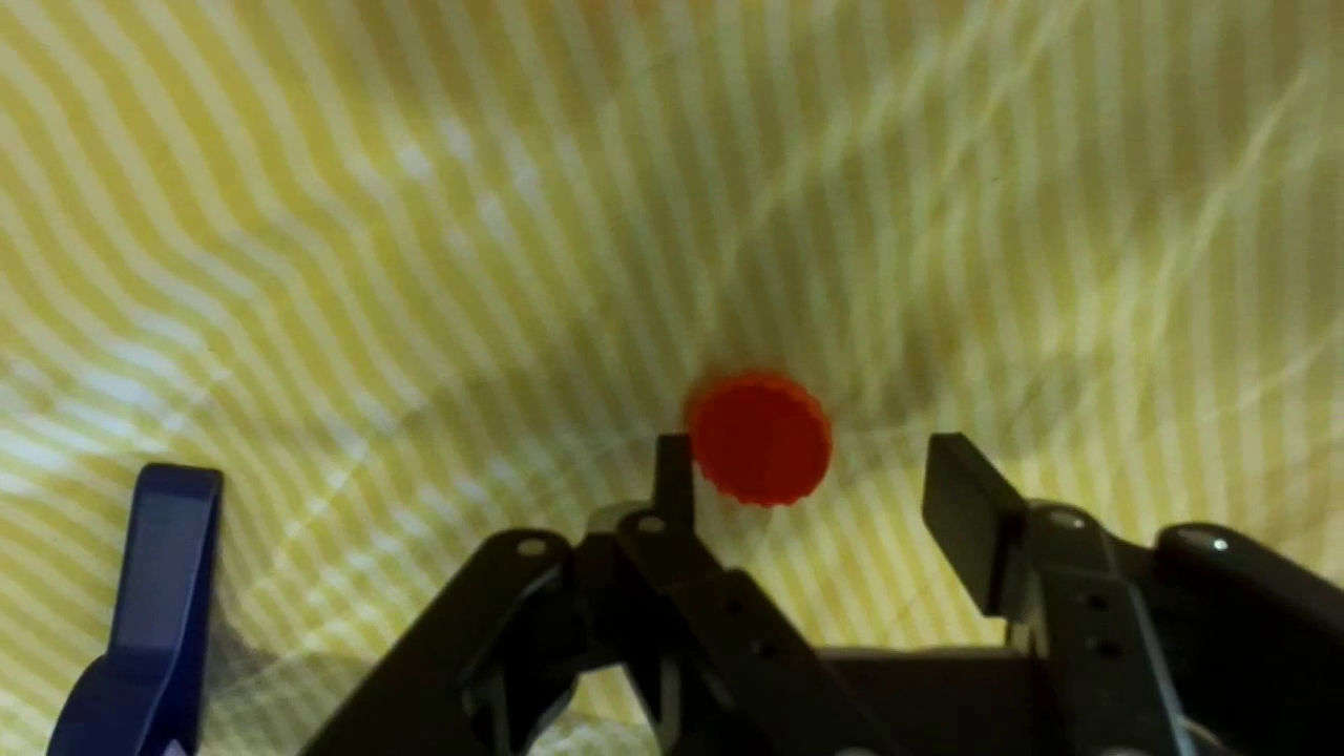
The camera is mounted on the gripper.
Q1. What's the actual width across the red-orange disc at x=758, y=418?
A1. Roughly 3.0 centimeters.

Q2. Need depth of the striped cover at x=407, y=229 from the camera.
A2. It's 13.9 centimeters away.

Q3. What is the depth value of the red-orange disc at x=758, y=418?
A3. I'd estimate 16.2 centimeters.

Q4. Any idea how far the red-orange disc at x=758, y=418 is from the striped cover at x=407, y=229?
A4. 7.8 centimeters

